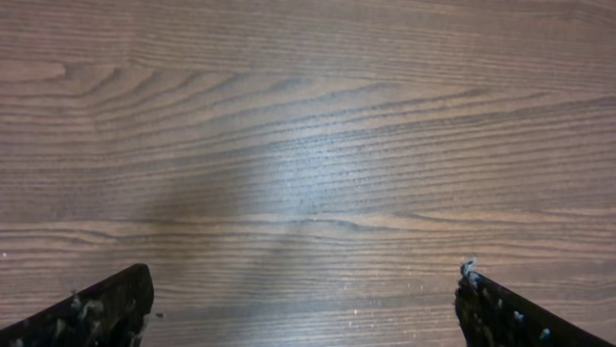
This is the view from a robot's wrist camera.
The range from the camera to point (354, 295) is 10.7 in.
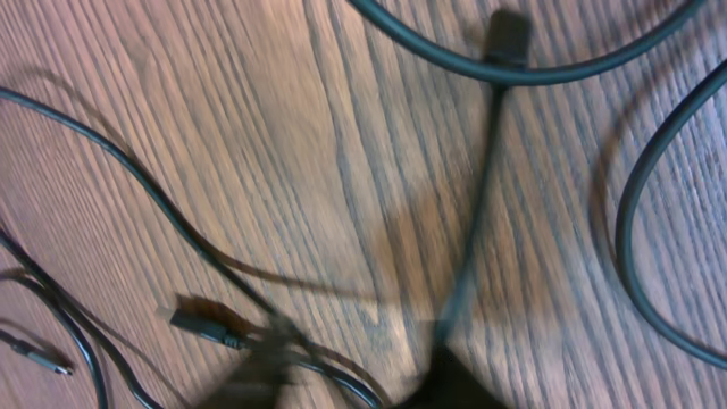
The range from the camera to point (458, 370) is 2.6 in.
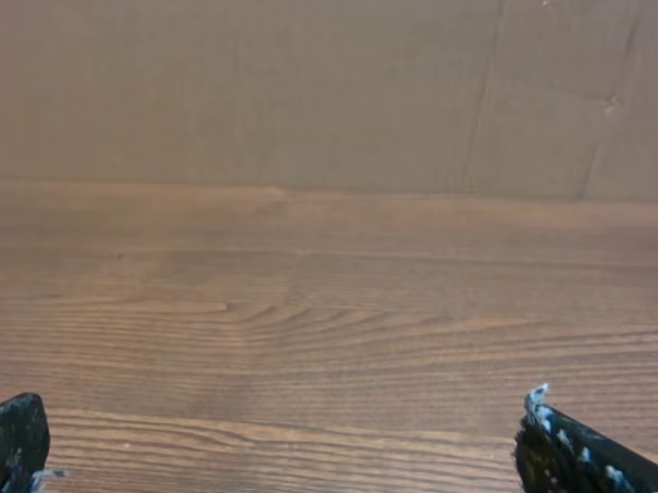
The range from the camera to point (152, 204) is 22.2 in.
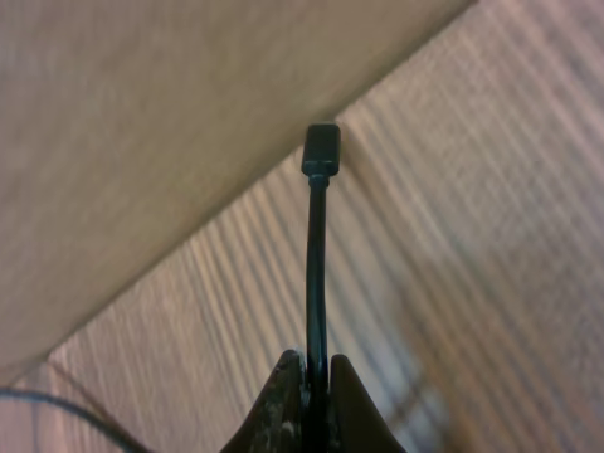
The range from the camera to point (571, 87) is 4.2 in.
